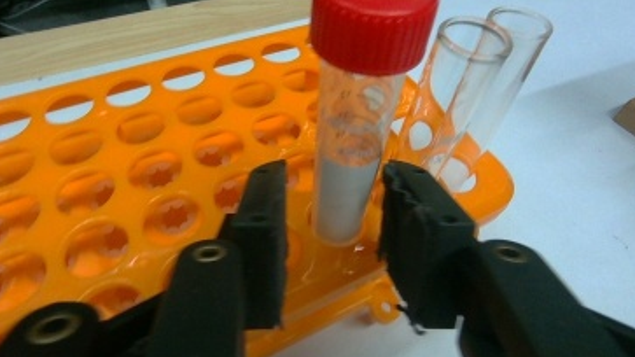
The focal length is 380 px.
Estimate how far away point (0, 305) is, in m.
0.101
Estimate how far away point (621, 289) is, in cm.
15.6
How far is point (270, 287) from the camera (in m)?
0.075
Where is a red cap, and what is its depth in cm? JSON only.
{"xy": [373, 9], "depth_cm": 5.7}
